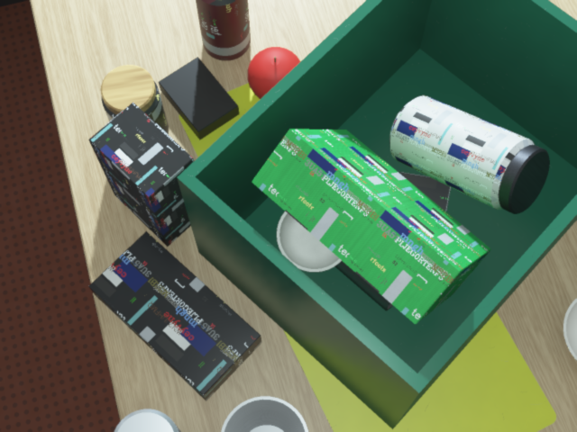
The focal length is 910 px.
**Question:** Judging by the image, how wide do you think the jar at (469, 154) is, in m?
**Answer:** 0.074

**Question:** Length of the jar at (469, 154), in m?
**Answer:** 0.163

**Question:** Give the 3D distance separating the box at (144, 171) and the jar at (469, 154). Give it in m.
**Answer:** 0.330

